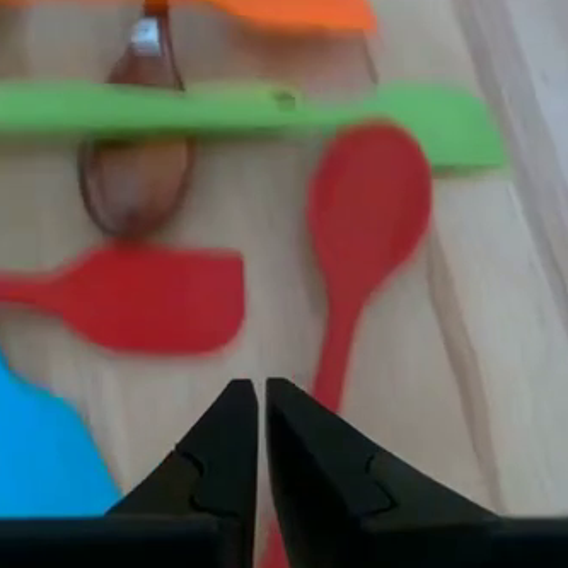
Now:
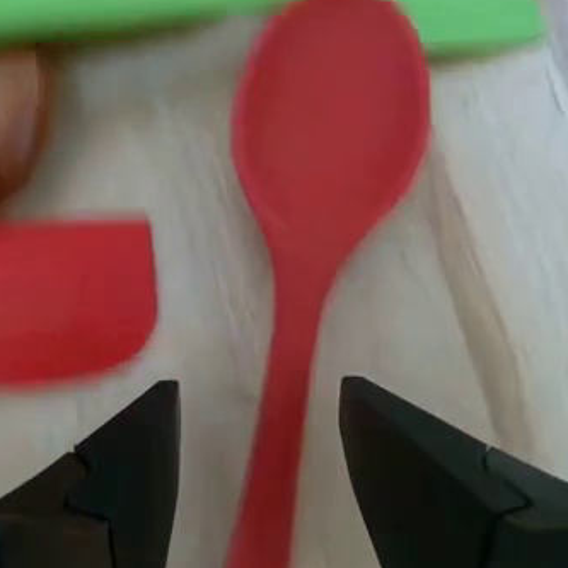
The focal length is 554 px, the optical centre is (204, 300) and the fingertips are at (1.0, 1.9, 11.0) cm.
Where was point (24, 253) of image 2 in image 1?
[162, 267]
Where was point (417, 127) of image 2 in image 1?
[422, 214]
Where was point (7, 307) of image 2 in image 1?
[149, 301]
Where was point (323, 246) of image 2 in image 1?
[361, 283]
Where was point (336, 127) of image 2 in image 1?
[374, 210]
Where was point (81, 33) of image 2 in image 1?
[213, 135]
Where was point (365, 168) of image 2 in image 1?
[390, 238]
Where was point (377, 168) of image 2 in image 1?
[398, 239]
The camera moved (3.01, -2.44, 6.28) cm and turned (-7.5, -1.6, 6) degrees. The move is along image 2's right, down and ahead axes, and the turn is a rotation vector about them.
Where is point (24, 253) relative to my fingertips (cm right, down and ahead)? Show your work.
Same point in image 1: (162, 267)
Lens distortion: small
Corrected for the turn = (162, 267) rotated by (7.5, 1.6, -6) degrees = (170, 197)
Parallax in x = 170 - 24 = 146 px
Pixels from centre = 170 - 204 = -34 px
Depth = (focal length * move right - pixels from centre * move ahead) / parallax = (554 * 3.01 - (-34) * 6.28) / 146 = (1667.54 - (-213.52)) / 146 = 1881.06 / 146 = 12.9 cm
Right of the camera = (x - centre x) * depth / focal length = (24 - 204) * 12.9 / 554 = -4.2 cm
Down from the camera = (y - centre y) * depth / focal length = (253 - 300) * 12.9 / 554 = -1.1 cm
Offset = (right, down, depth) - fingertips = (-4.2, -1.1, 12.9) - (1.0, 1.9, 11.0) = (-5.2, -3.0, 1.9) cm
Between the fingers? no
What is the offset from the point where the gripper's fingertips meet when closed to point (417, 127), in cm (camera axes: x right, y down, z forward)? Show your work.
Same point in image 1: (422, 214)
Lens distortion: small, but the point shifts too little to triangulate reliably
Depth by eye ~ 12.1 cm
Right of the camera = (x - centre x) * depth / focal length = (417 - 204) * 12.1 / 554 = 4.7 cm
Down from the camera = (y - centre y) * depth / focal length = (127 - 300) * 12.1 / 554 = -3.8 cm
Offset = (right, down, depth) - fingertips = (4.7, -3.8, 12.1) - (1.0, 1.9, 11.0) = (3.7, -5.7, 1.1) cm
Between the fingers? no
